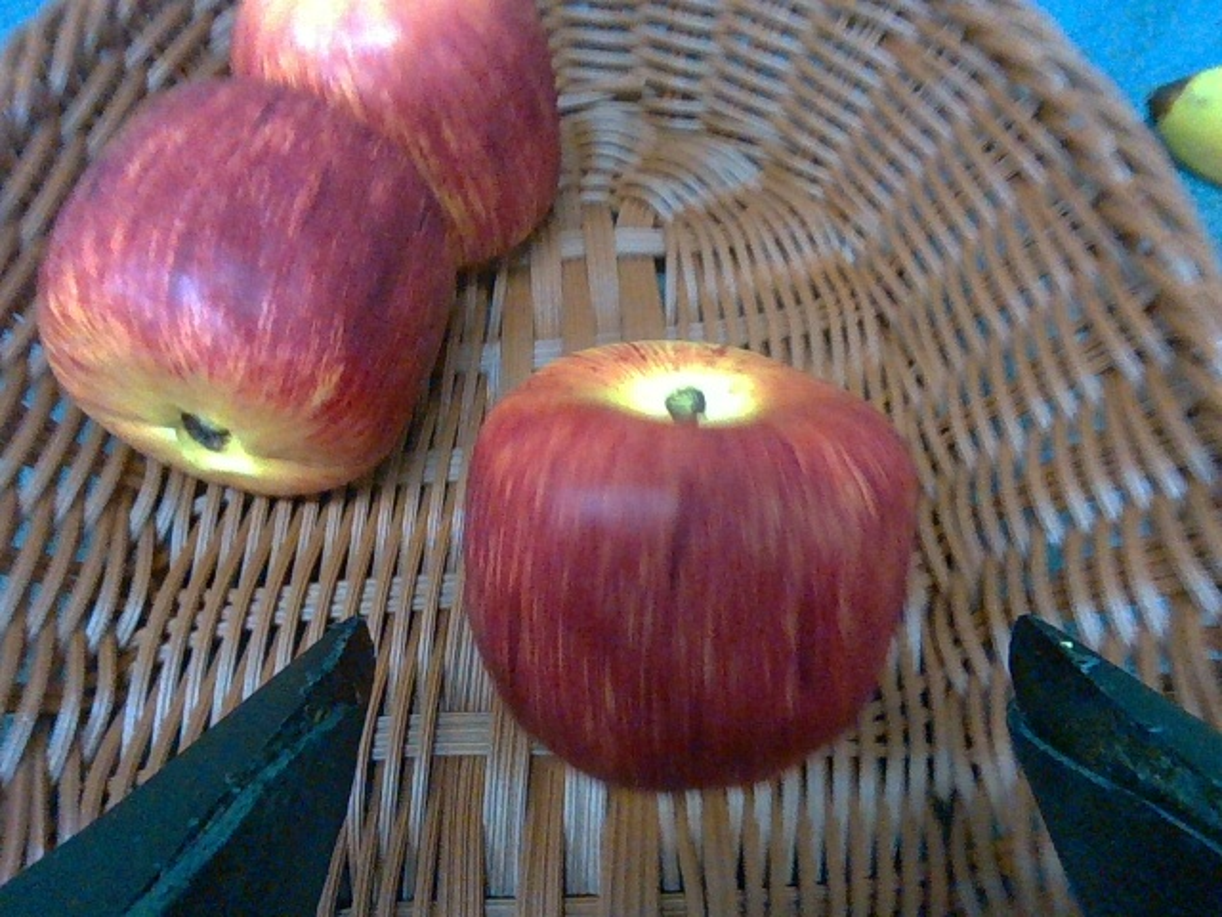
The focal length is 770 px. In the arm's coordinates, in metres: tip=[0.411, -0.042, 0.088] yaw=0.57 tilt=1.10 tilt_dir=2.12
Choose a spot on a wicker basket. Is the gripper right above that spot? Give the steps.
Wicker basket: at (892, 195)
Spot straight below the gripper: (676, 630)
Error right in the picture ≈ 0.062 m
Error up in the picture ≈ 0.125 m
Picture right, in the arm's axes = (cos(yaw), sin(yaw)) = (cos(0.57), sin(0.57)) = (0.842, 0.540)
Picture up, in the arm's axes = (-sin(yaw), cos(yaw)) = (-0.540, 0.842)
Move = error right * picture right + error up * picture up = 0.062 * (0.842, 0.540) + 0.125 * (-0.540, 0.842) = (-0.015, 0.139) m
Target = tip + move = (0.411, -0.042) + (-0.015, 0.139) = (0.396, 0.097) m
Distance to move = sqrt((-0.015)^2 + 0.139^2) = 0.140 m
Lined up (within 0.02 m)? 0.140 >= 0.02, so no
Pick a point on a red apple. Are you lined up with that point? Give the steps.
Red apple: at (447, 75)
Spot straight below the gripper: (676, 630)
Error right in the picture ≈ -0.042 m
Error up in the picture ≈ 0.107 m
Picture right, in the arm's axes = (cos(yaw), sin(yaw)) = (cos(0.57), sin(0.57)) = (0.842, 0.540)
Picture up, in the arm's axes = (-sin(yaw), cos(yaw)) = (-0.540, 0.842)
Move = error right * picture right + error up * picture up = -0.042 * (0.842, 0.540) + 0.107 * (-0.540, 0.842) = (-0.093, 0.067) m
Target = tip + move = (0.411, -0.042) + (-0.093, 0.067) = (0.318, 0.025) m
Distance to move = sqrt((-0.093)^2 + 0.067^2) = 0.115 m
Lined up (within 0.02 m)? 0.115 >= 0.02, so no
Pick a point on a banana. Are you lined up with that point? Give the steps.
Banana: at (1186, 106)
Spot straight below the gripper: (676, 630)
Error right in the picture ≈ 0.166 m
Error up in the picture ≈ 0.182 m
Picture right, in the arm's axes = (cos(yaw), sin(yaw)) = (cos(0.57), sin(0.57)) = (0.842, 0.540)
Picture up, in the arm's axes = (-sin(yaw), cos(yaw)) = (-0.540, 0.842)
Move = error right * picture right + error up * picture up = 0.166 * (0.842, 0.540) + 0.182 * (-0.540, 0.842) = (0.041, 0.243) m
Target = tip + move = (0.411, -0.042) + (0.041, 0.243) = (0.452, 0.201) m
Distance to move = sqrt(0.041^2 + 0.243^2) = 0.246 m
Lined up (within 0.02 m)? 0.246 >= 0.02, so no
